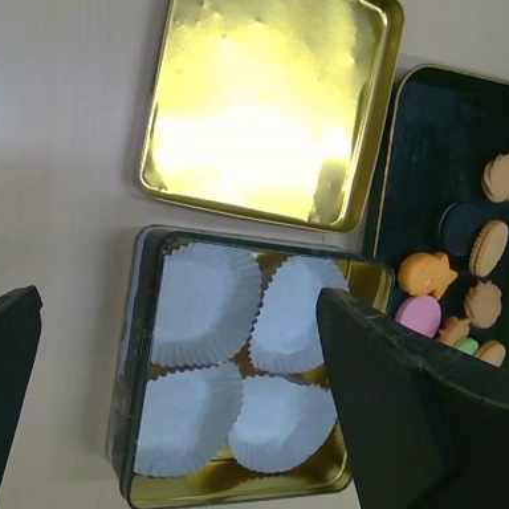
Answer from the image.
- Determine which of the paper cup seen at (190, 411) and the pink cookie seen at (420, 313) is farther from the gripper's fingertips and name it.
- the pink cookie
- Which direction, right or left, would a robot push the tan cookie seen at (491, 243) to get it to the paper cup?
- left
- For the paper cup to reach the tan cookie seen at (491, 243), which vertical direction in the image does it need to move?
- up
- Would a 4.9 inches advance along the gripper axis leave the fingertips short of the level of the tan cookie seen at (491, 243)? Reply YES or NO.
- YES
